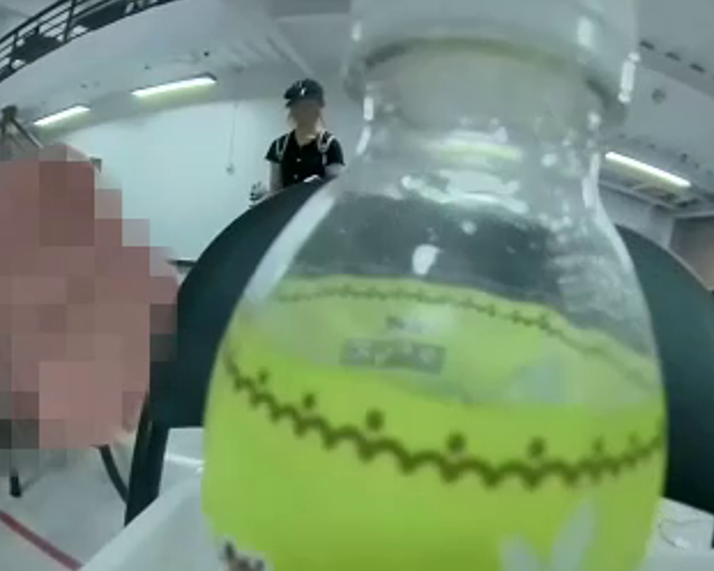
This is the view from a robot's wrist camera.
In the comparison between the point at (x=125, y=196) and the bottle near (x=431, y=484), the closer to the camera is the bottle near (x=431, y=484).
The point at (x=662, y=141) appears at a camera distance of 3.59 m.
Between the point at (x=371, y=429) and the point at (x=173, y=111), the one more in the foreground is the point at (x=371, y=429).
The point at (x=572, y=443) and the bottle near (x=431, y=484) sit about 0.03 m from each other.
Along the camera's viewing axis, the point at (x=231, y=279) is 0.23 m out.
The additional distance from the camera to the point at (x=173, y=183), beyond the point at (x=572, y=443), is 4.35 m.
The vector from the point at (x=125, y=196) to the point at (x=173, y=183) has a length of 0.80 m.
